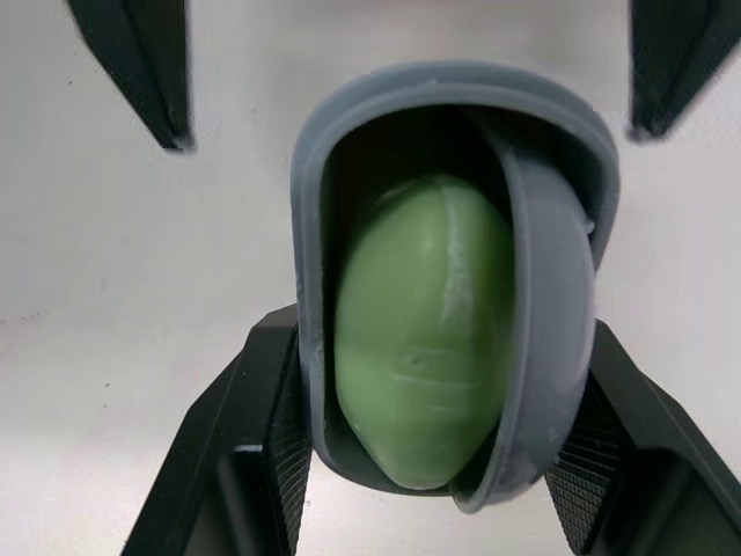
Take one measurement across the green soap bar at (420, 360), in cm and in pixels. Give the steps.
Real size ≈ 4.3 cm
Edge pixels: (409, 487), (436, 182)
Apparent size = √((436 − 409)² + (487 − 182)²) = 306 px
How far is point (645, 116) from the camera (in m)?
0.065
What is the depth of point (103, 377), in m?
0.150
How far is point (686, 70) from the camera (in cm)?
6.6
